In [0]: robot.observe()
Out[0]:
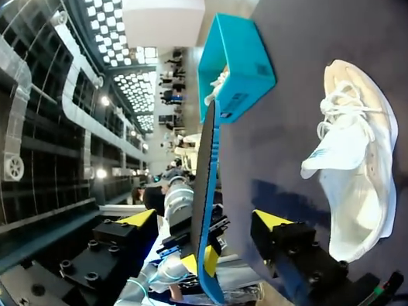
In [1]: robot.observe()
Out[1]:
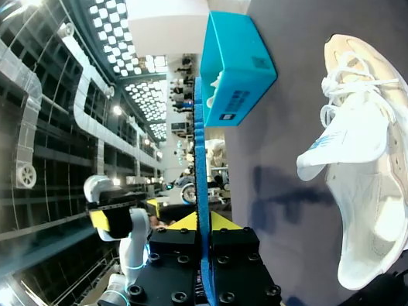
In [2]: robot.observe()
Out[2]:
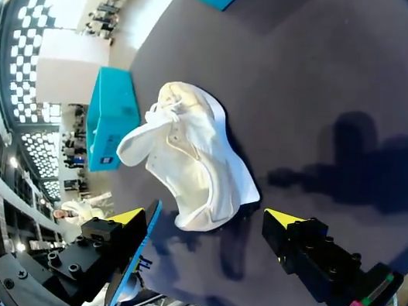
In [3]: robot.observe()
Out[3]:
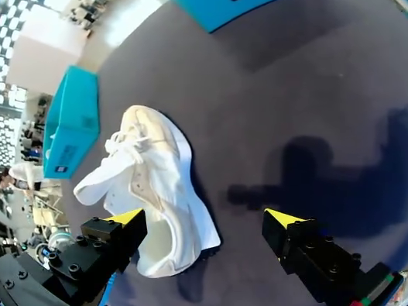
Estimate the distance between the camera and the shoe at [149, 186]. 17.6 cm or so.
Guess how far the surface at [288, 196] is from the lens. The depth is 19.4 cm.
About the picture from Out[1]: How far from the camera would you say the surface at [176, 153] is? It's roughly 770.8 cm from the lens.
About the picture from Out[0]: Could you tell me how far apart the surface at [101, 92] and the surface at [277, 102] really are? Roughly 856.9 cm.
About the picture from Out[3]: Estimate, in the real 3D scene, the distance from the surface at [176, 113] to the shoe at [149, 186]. Around 16.0 cm, point to point.
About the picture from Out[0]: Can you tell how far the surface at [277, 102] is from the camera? 39.7 cm or so.
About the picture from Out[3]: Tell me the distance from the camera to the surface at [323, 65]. I'd estimate 17.7 cm.
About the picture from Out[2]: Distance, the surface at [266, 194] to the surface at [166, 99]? approx 23.2 cm
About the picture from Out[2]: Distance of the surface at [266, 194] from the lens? 23.0 cm.
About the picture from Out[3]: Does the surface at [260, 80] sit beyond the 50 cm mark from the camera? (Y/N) N
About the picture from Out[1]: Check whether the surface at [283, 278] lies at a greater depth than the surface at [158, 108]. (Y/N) N
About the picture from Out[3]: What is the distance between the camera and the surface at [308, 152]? That's 18.7 cm.
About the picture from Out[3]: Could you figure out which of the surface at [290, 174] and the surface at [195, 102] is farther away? The surface at [195, 102], by depth.
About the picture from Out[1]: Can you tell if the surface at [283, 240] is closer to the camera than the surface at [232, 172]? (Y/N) Y
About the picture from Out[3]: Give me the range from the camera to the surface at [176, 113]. Around 29.0 cm.
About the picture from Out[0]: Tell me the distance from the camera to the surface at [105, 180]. Somewhere near 707.8 cm.
